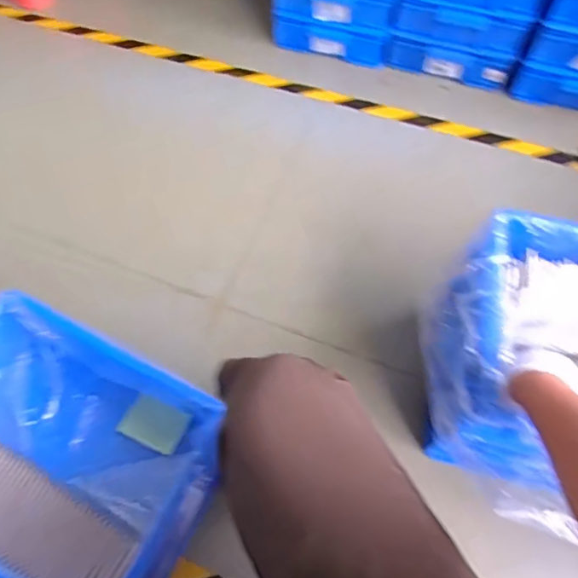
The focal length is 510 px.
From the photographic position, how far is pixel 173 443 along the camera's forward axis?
753mm

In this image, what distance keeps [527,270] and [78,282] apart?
813mm

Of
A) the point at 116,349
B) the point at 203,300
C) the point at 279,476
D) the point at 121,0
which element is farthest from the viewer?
the point at 121,0

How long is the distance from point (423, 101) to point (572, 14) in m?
0.38

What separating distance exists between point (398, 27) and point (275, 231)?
1.921 ft

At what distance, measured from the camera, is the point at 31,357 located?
2.697ft

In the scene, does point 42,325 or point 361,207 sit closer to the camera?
point 42,325

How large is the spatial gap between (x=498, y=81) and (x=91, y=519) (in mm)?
1196

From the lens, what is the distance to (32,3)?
1376 mm

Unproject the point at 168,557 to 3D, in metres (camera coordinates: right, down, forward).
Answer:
(-0.154, 0.337, 0.671)

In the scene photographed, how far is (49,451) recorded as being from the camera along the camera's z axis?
76.9cm

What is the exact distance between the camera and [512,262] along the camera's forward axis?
27.91 inches

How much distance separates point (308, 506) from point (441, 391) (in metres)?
0.33

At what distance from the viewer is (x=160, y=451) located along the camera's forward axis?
0.75 meters

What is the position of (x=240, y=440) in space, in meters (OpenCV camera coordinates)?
(-0.042, 0.127, 0.443)

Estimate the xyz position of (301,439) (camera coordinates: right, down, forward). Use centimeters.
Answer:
(1.0, 12.4, 43.7)

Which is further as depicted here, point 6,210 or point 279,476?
point 6,210

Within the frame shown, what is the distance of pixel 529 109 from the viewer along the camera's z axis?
3.889 feet

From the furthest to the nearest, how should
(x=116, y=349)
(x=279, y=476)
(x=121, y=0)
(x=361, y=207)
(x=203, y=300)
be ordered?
(x=121, y=0) > (x=361, y=207) > (x=203, y=300) > (x=116, y=349) > (x=279, y=476)

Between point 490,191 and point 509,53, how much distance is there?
1.032 ft

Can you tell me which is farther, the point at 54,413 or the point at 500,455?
the point at 54,413

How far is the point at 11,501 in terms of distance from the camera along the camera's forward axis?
639mm

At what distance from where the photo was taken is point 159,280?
1.03 m
